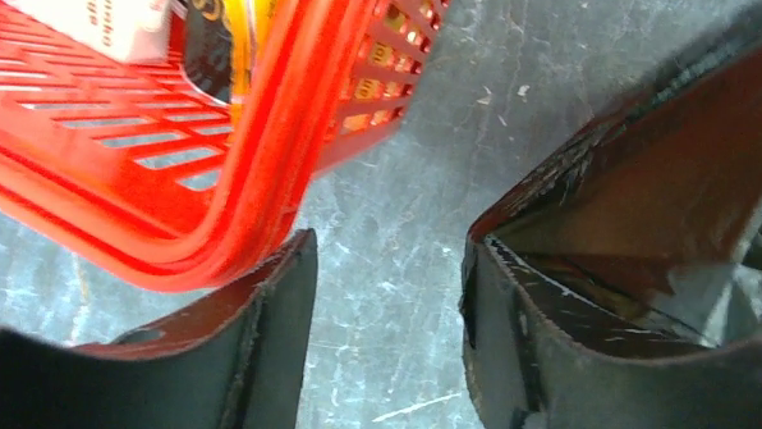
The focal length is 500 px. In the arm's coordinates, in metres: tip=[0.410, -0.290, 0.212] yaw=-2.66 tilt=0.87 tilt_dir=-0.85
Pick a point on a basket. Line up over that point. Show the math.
Basket: pixel (106, 155)
Going straight down, the gripper lands at: (470, 197)
Offset right in the image ≈ -0.081 m
Offset up in the image ≈ 0.026 m
Image right, in the arm's axes = (cos(yaw), sin(yaw)) = (cos(-2.66), sin(-2.66)) = (-0.886, -0.463)
Image up, in the arm's axes = (-sin(yaw), cos(yaw)) = (0.463, -0.886)
Move = offset right × image right + offset up × image up = -0.081 × (-0.886, -0.463) + 0.026 × (0.463, -0.886) = (0.084, 0.014) m
Goal = tip + move = (0.410, -0.290) + (0.084, 0.014) = (0.494, -0.276) m
Length of the move = √(0.084² + 0.014²) = 0.085 m
Lined up before moving (within 0.02 m)? 0.085 ≥ 0.02, so no
